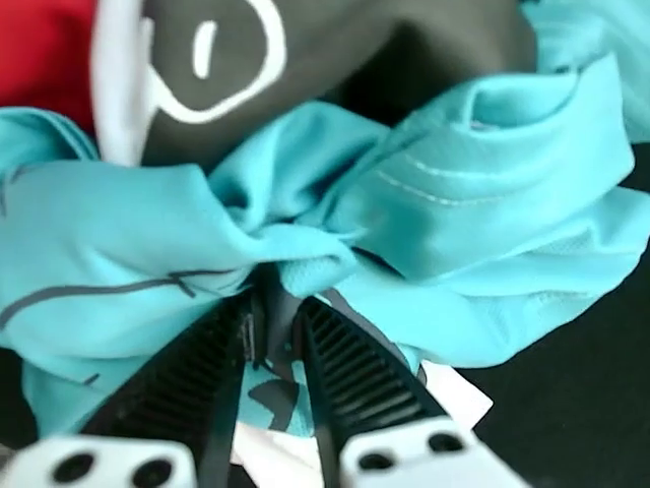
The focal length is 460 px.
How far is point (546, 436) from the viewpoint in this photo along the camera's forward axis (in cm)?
20.5

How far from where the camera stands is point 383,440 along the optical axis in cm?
7.8

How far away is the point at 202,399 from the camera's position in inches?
3.58

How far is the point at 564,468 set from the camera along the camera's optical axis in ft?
0.688

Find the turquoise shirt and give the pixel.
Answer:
(457,203)

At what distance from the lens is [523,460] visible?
0.208 metres

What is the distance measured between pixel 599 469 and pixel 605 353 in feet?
0.204

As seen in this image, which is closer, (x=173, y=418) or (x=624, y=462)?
(x=173, y=418)

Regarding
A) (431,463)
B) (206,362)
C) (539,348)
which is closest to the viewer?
(431,463)

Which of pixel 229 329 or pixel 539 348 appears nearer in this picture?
pixel 229 329

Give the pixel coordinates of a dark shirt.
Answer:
[386,42]

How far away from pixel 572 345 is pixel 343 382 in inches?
5.42

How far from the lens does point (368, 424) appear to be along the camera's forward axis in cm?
8.4

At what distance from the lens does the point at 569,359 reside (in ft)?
0.629

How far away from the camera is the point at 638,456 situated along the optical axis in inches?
8.22

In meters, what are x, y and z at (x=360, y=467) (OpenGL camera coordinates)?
(0.007, -0.037, -0.075)

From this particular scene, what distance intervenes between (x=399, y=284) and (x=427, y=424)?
0.063m

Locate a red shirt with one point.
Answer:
[41,46]

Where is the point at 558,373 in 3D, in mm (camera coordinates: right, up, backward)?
(102, -57, -195)

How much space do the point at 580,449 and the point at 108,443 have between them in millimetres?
211
